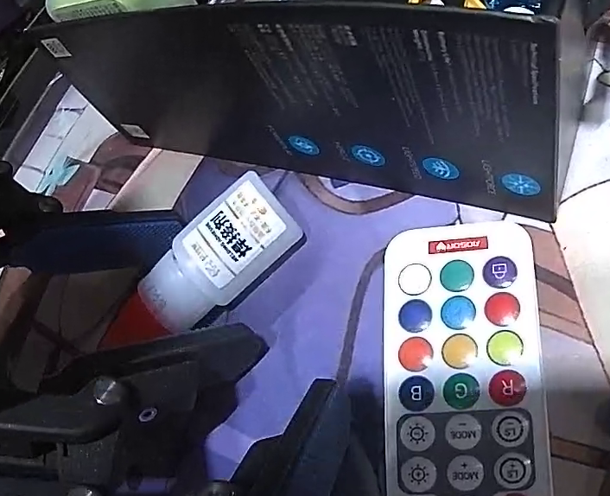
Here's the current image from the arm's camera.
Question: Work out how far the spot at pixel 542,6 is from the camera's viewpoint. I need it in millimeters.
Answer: 76

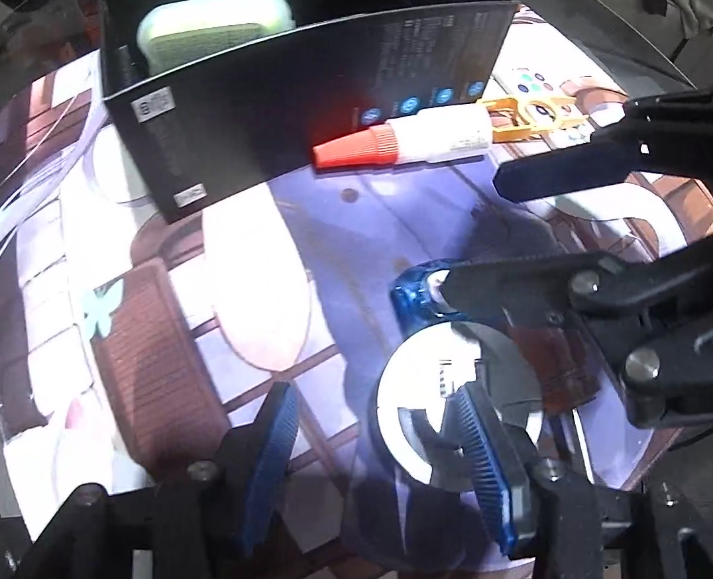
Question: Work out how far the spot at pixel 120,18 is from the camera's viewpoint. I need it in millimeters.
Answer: 155

